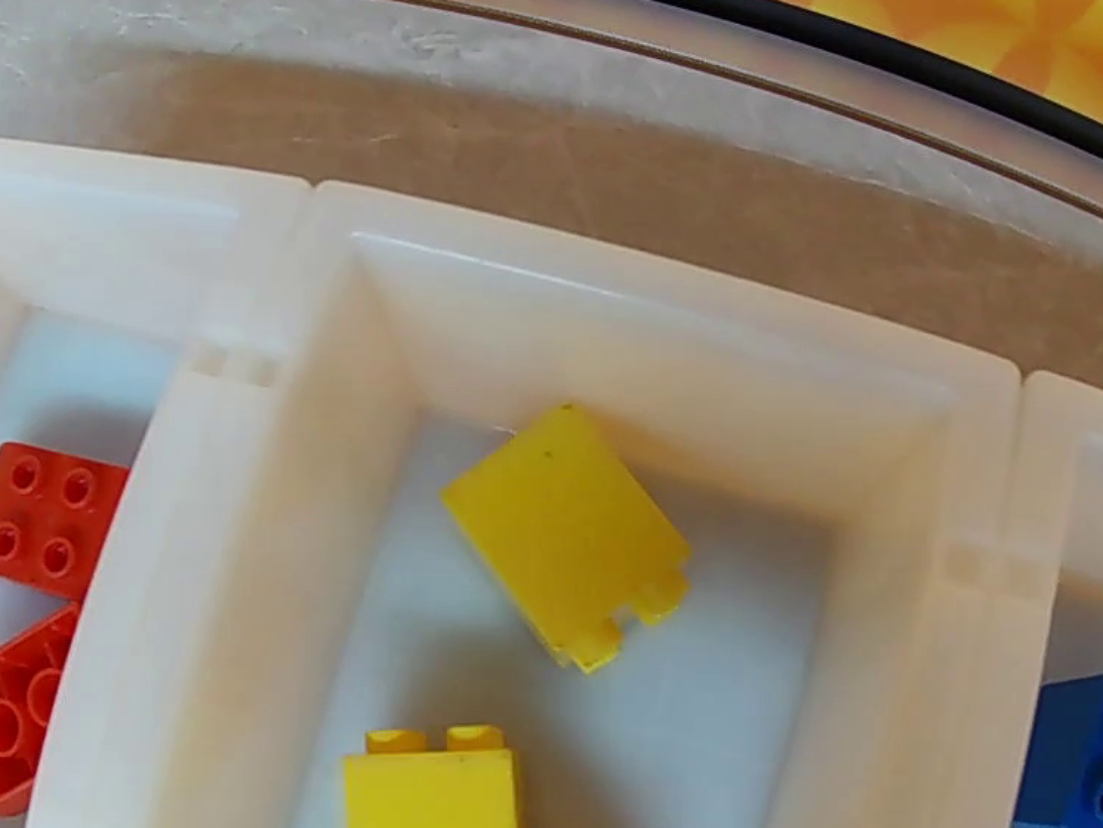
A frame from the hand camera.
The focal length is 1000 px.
### Listing the square yellow brick at [560, 520] and the red lego at [48, 510] by position from left to right, someone accidentally reversed the order. Which ended up last, the square yellow brick at [560, 520] or the red lego at [48, 510]?
The red lego.

### Turn the picture a full 360 degrees. Is the square yellow brick at [560, 520] now to the right or left of the red lego at [48, 510]?
Right.

